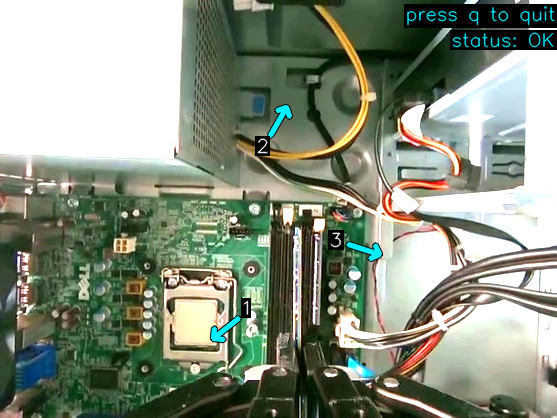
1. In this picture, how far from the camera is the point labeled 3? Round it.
25 cm
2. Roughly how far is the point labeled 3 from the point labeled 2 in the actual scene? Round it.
13 cm
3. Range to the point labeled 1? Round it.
24 cm
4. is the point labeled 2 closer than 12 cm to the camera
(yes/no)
No
